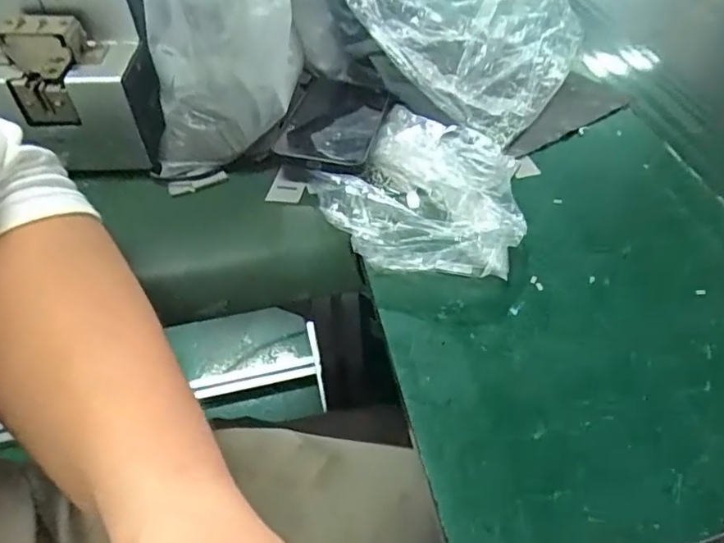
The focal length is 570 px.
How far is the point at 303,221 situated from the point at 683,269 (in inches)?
10.36

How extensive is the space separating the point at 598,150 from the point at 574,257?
0.471 feet

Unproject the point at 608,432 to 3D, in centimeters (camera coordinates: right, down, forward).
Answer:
(13.3, 8.7, 30.0)

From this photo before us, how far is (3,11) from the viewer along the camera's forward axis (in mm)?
425

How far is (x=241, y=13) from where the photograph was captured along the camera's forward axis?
0.42 meters

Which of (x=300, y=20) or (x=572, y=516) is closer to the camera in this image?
(x=572, y=516)

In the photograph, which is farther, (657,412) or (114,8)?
(114,8)

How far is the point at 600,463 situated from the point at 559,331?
87mm

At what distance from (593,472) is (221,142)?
34.0 cm

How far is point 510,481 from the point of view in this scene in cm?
28.5

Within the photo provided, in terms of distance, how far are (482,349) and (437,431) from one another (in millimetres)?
62

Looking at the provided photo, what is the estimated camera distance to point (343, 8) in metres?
0.53

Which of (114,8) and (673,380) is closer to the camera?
(673,380)

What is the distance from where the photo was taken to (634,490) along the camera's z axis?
10.92 inches

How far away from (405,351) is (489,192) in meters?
0.14

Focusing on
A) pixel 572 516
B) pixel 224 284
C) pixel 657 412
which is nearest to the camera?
pixel 572 516

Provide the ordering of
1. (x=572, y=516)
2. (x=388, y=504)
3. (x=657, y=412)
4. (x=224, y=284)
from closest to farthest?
1. (x=572, y=516)
2. (x=657, y=412)
3. (x=224, y=284)
4. (x=388, y=504)

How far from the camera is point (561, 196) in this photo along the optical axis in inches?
17.15

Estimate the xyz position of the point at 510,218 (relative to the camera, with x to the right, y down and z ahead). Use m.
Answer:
(0.103, -0.037, 0.389)

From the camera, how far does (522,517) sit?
0.894 feet

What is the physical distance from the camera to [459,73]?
21.01 inches

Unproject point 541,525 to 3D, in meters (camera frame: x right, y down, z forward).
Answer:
(0.087, 0.122, 0.269)

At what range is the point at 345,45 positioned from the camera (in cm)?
54.4
